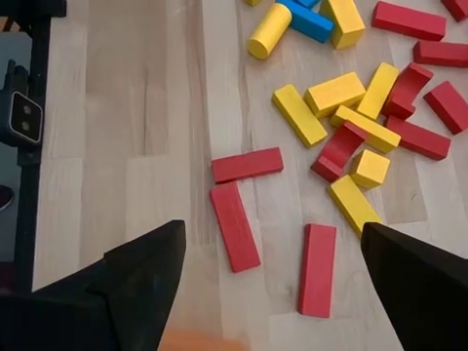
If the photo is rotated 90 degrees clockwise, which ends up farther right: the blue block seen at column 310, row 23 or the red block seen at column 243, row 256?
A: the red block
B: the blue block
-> B
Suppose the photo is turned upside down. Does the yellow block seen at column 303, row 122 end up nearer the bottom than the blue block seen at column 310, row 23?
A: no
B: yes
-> A
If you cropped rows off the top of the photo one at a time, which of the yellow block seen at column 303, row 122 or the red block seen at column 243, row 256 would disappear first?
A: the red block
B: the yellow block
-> B
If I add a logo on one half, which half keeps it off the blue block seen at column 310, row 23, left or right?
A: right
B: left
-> B
